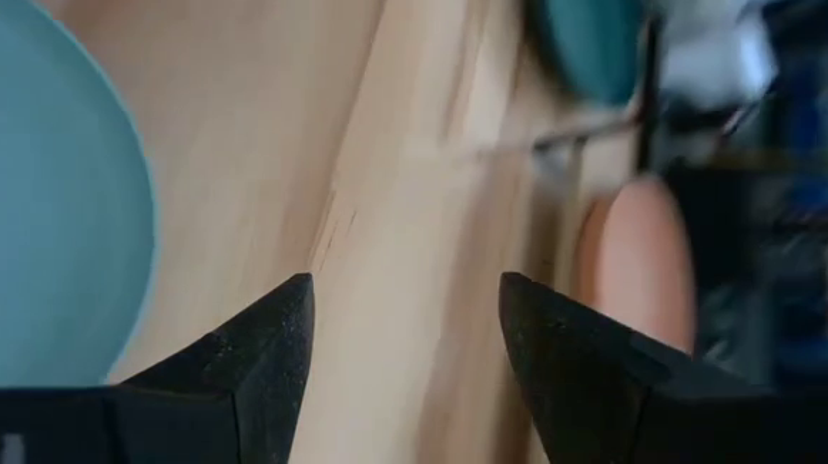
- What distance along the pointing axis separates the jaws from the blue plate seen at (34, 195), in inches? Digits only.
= 2.3
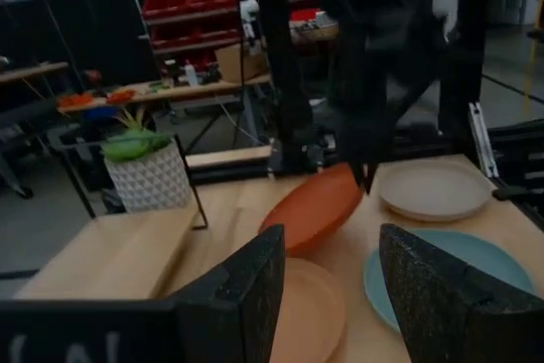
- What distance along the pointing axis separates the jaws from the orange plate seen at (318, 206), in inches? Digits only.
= 14.6
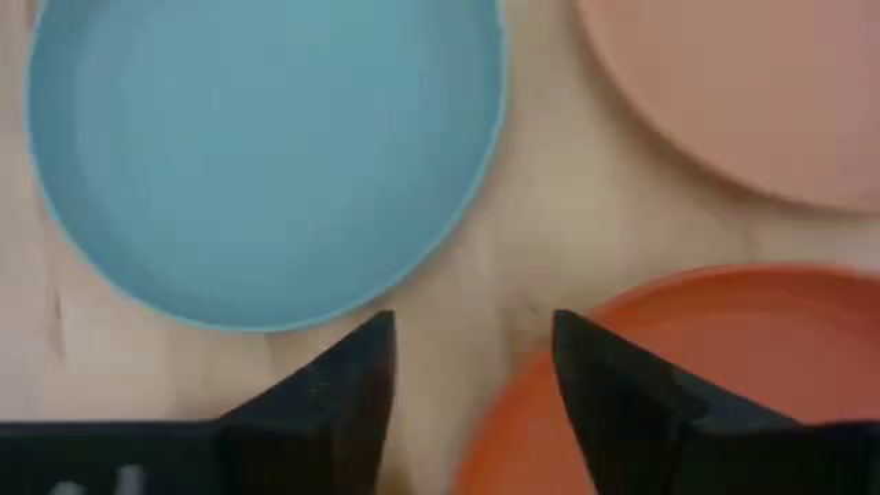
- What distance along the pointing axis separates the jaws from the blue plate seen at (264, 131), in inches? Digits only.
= 3.3
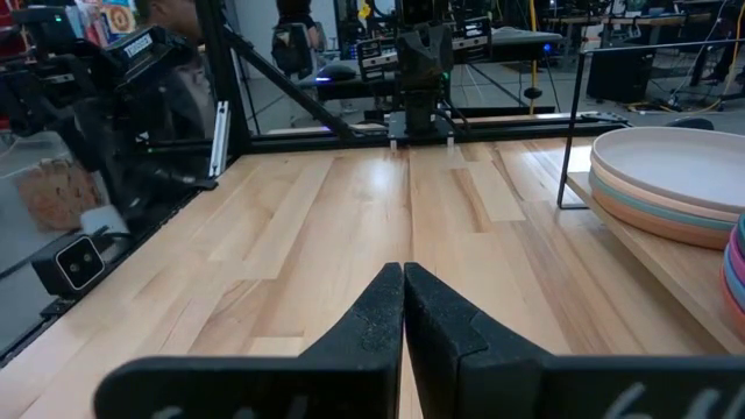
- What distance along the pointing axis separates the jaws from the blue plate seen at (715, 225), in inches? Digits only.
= 6.2
